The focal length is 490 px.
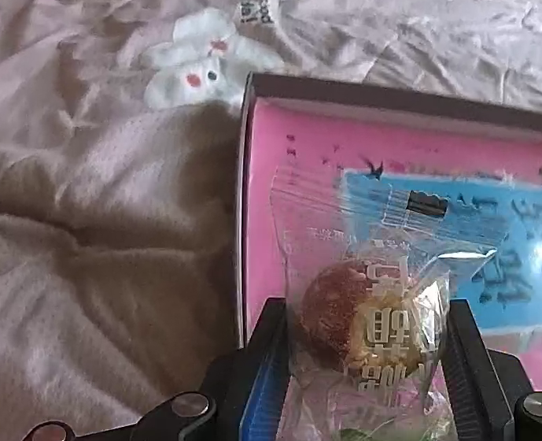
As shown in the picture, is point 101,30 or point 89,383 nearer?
point 89,383

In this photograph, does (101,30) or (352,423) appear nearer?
(352,423)

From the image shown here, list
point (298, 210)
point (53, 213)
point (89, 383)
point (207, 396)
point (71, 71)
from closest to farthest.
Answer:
point (207, 396), point (89, 383), point (53, 213), point (298, 210), point (71, 71)

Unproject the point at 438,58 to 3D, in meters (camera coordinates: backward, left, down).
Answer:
(-0.432, -0.159, -0.157)

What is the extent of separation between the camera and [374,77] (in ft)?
1.270

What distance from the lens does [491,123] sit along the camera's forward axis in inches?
12.98

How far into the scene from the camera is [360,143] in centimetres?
31.0

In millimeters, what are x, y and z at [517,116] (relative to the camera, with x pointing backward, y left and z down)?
(-327, -184, -78)

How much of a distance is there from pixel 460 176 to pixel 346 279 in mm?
234

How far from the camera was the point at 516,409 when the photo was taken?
0.074m

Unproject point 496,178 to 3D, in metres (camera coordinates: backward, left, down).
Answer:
(-0.308, -0.155, -0.028)

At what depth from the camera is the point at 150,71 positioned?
31.7 centimetres

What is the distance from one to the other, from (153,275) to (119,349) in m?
0.038

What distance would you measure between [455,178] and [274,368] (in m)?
0.243

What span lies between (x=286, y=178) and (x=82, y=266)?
4.91 inches

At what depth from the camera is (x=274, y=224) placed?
25.7 cm

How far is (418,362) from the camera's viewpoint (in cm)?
9.7

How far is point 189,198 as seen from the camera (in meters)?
0.245

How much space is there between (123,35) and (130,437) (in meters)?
0.337

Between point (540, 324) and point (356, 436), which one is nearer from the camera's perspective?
point (356, 436)

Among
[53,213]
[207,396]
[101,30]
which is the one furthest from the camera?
[101,30]

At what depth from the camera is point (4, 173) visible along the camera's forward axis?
0.720ft

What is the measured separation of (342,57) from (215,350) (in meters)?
0.285
